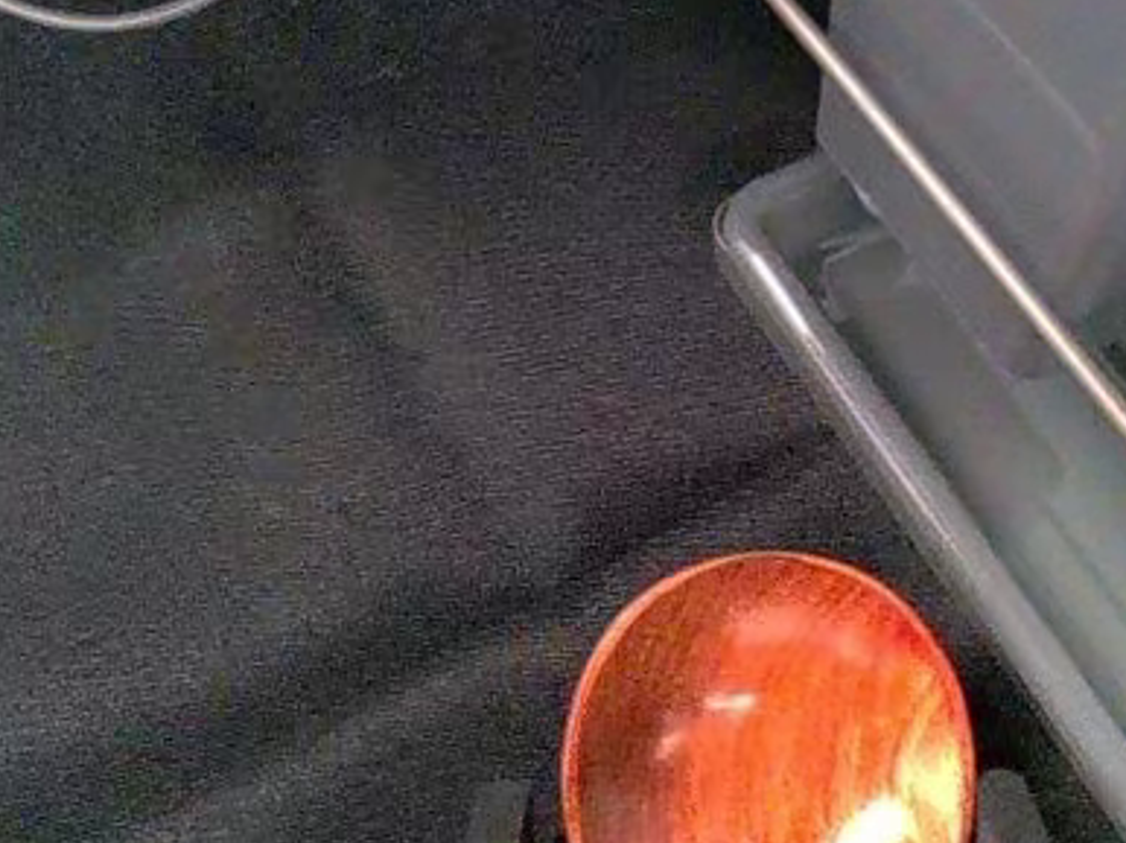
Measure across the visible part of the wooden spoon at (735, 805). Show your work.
Real span ≈ 6.1 cm
Endpoints: (564, 805), (969, 805)
Span in the image = 969 − 564 = 405 px
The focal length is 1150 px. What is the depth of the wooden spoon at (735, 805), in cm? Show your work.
Depth = focal length × real span ÷ span in the image = 1150 × 6.1 ÷ 405 = 17.3 cm
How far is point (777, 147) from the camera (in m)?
0.249
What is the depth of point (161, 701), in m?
0.200
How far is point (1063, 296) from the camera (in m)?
0.152
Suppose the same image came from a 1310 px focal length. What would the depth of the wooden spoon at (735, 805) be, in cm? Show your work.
Depth = focal length × real span ÷ span in the image = 1310 × 6.1 ÷ 405 = 19.7 cm
